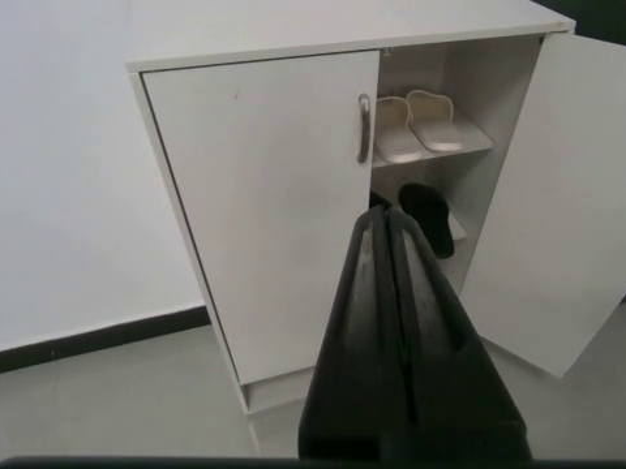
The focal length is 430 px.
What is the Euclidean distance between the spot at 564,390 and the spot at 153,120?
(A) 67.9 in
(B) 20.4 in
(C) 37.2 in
(C)
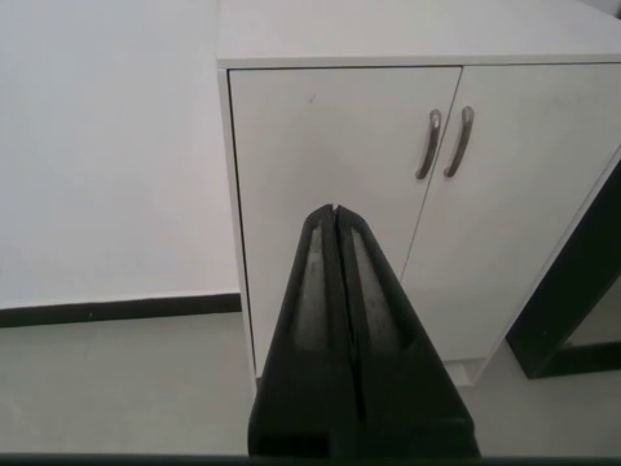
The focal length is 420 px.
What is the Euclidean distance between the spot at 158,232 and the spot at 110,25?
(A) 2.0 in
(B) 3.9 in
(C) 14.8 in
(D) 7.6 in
(C)
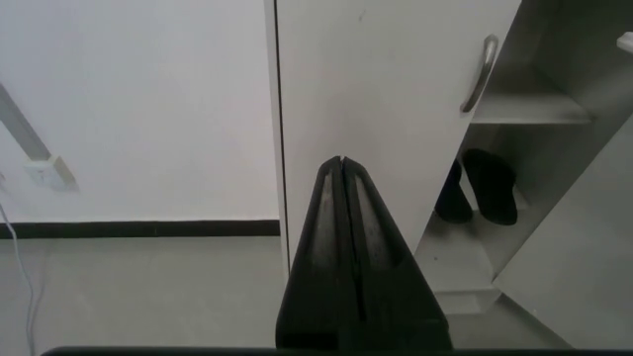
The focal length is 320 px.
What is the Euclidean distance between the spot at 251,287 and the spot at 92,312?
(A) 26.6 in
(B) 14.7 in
(B)
